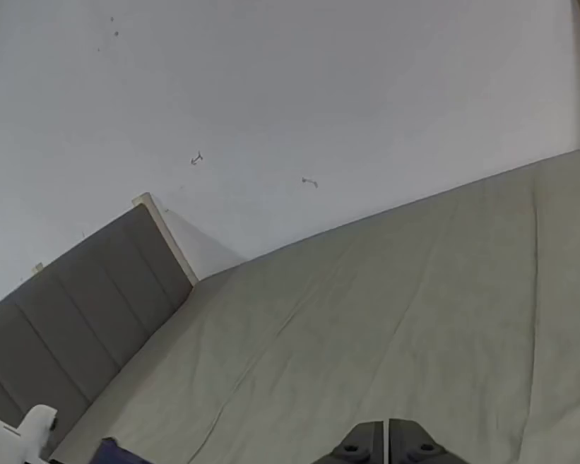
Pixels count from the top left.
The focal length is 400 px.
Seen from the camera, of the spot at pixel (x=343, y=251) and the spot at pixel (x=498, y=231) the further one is the spot at pixel (x=343, y=251).
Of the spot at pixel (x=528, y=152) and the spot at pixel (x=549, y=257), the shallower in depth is the spot at pixel (x=549, y=257).
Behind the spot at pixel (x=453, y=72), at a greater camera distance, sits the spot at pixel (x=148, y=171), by 0.441 m.
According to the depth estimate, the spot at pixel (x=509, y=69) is 0.934 m from the camera.
